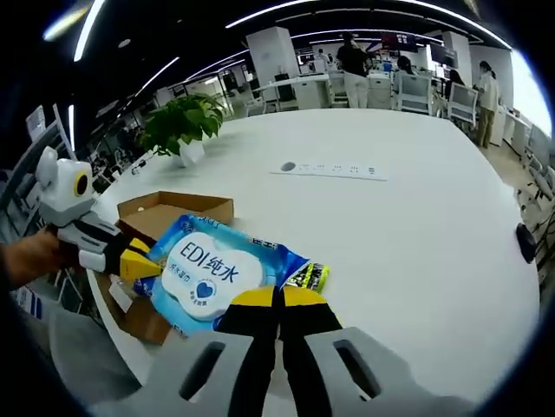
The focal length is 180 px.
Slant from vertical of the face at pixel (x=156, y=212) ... 61 deg
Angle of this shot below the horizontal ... 42 deg
